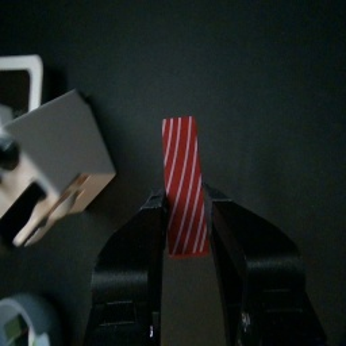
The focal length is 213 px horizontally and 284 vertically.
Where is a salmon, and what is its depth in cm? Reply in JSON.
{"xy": [184, 184], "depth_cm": 13.2}
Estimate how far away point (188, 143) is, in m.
0.136
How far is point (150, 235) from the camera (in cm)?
8.8
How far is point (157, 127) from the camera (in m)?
0.277
